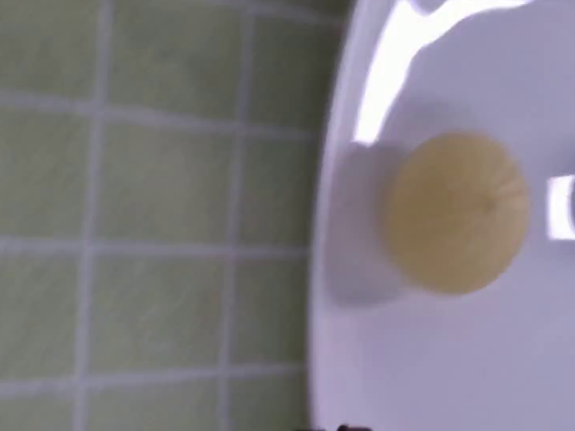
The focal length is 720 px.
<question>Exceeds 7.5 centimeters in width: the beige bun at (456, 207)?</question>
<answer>Nope.</answer>
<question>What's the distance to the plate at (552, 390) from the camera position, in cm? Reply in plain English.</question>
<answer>The distance between the lens and the plate at (552, 390) is 30.8 centimeters.</answer>
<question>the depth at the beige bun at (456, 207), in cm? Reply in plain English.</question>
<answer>The distance between the lens and the beige bun at (456, 207) is 24.2 centimeters.</answer>
